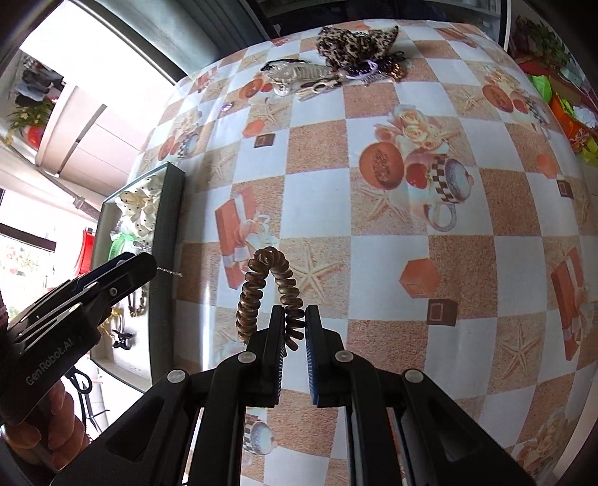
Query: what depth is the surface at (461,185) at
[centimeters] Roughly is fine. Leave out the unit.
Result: 16
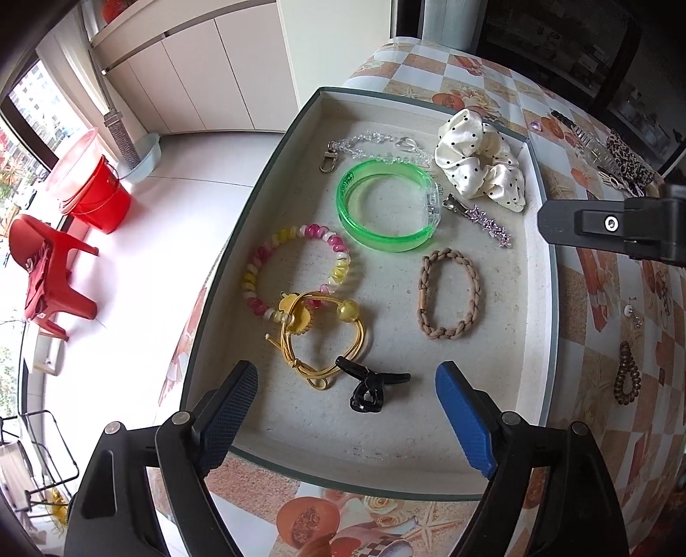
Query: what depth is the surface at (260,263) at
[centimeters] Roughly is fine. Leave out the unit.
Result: 17
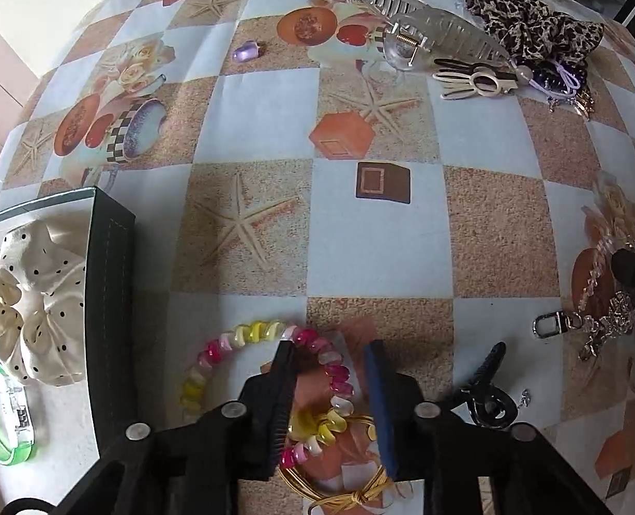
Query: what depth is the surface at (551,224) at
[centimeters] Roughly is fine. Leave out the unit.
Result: 14
